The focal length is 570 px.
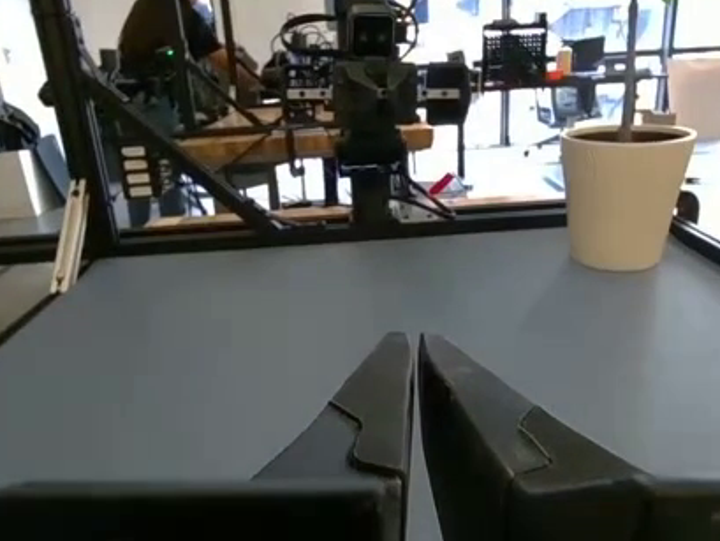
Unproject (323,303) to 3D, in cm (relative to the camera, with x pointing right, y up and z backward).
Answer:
(-3.7, -3.4, -59.8)

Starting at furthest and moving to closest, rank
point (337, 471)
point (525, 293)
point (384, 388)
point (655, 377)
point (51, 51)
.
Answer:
point (51, 51) → point (525, 293) → point (655, 377) → point (384, 388) → point (337, 471)

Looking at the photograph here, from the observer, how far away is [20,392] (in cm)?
46.9

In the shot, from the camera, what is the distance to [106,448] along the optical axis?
1.279 ft

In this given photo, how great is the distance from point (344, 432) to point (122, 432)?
0.386 m

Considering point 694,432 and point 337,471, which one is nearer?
point 337,471

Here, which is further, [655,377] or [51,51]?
[51,51]

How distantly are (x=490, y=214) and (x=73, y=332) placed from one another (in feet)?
1.770

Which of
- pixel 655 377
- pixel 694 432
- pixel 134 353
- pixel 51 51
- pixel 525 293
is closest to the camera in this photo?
pixel 694 432

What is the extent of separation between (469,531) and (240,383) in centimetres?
40.2

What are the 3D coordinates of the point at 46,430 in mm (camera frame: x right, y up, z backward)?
(-222, -114, -414)

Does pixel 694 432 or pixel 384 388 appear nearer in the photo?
pixel 384 388

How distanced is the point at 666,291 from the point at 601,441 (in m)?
0.279

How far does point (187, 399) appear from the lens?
0.442 metres

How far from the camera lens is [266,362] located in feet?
1.605

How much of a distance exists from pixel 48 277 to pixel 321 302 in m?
0.405

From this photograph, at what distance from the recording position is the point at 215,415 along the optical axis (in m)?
0.418

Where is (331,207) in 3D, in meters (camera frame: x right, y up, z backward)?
(-0.040, 0.091, -0.843)

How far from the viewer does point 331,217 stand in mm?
824

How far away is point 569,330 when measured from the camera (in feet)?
1.661

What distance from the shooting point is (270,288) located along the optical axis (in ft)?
2.141

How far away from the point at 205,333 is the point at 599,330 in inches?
14.12

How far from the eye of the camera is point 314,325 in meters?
0.552
